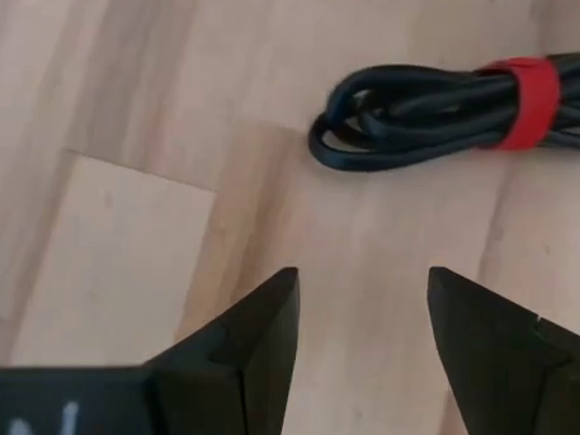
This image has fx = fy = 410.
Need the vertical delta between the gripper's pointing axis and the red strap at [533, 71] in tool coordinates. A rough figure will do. 5cm up
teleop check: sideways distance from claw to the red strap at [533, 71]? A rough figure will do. 5cm to the right
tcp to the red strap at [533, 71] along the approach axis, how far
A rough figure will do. 3cm
